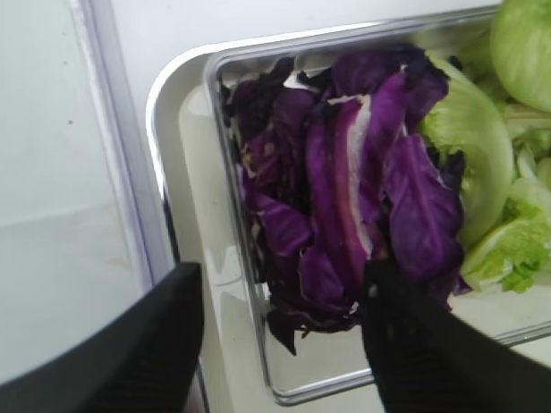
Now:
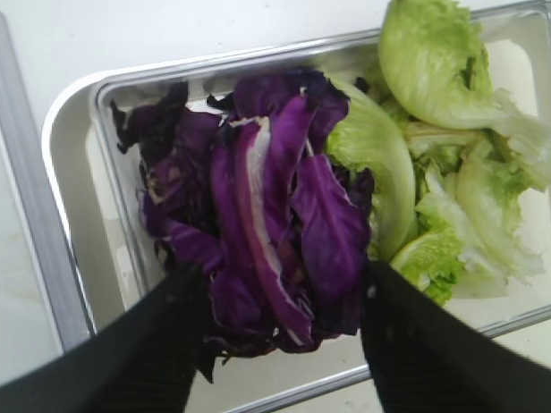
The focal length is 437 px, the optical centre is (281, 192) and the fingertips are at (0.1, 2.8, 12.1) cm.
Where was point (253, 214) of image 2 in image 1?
[350, 192]
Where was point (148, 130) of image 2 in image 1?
[249, 106]
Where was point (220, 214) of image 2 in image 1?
[313, 192]
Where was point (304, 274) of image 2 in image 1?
[389, 255]
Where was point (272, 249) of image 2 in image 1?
[364, 228]
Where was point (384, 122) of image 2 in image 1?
[482, 103]
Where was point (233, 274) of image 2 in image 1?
[321, 251]
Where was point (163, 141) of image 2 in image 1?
[261, 117]
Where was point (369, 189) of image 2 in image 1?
[461, 172]
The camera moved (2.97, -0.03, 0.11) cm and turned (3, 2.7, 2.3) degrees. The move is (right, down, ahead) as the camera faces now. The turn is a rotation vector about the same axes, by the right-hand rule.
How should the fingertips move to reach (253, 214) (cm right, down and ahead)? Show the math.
Match in image 1: (350, 192)
Lens distortion: small
With the camera's turn undone = (350, 192) rotated by (-3, -2.7, -2.3) degrees = (330, 212)
Shift in x = 330 - 253 = 77 px
Pixels from centre = 330 - 281 = 49 px
Depth = (focal length × move right - pixels from centre × move ahead) / shift = (437 × 2.97 - 49 × 0.11) / 77 = (1297.89 - 5.39) / 77 = 1292.5 / 77 = 16.8 cm
Right of the camera = (x - centre x) × depth / focal length = (253 - 281) × 16.8 / 437 = -1.1 cm
Down from the camera = (y - centre y) × depth / focal length = (214 - 192) × 16.8 / 437 = 0.8 cm
From the fingertips = (right, down, depth) - fingertips = (-1.1, 0.8, 16.8) - (0.1, 2.8, 12.1) = (-1.2, -2.0, 4.7) cm
Between the fingers? no
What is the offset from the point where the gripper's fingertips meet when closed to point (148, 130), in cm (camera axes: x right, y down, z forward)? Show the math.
Match in image 1: (249, 106)
Lens distortion: small
With the camera's turn undone = (249, 106) rotated by (-3, -2.7, -2.3) degrees = (226, 131)
Shift in x = 226 - 148 = 78 px
Pixels from centre = 226 - 281 = -55 px
Depth = (focal length × move right - pixels from centre × move ahead) / shift = (437 × 2.97 - (-55) × 0.11) / 78 = (1297.89 - (-6.05)) / 78 = 1303.94 / 78 = 16.7 cm
Right of the camera = (x - centre x) × depth / focal length = (148 - 281) × 16.7 / 437 = -5.1 cm
Down from the camera = (y - centre y) × depth / focal length = (130 - 192) × 16.7 / 437 = -2.4 cm
From the fingertips = (right, down, depth) - fingertips = (-5.1, -2.4, 16.7) - (0.1, 2.8, 12.1) = (-5.2, -5.2, 4.6) cm
Between the fingers? no
